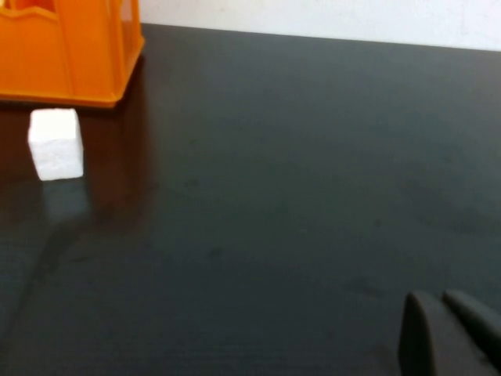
Query: How much length does the white cube at (55, 144) have?
(A) 10.0 centimeters
(B) 4.7 centimeters
Result: (B)
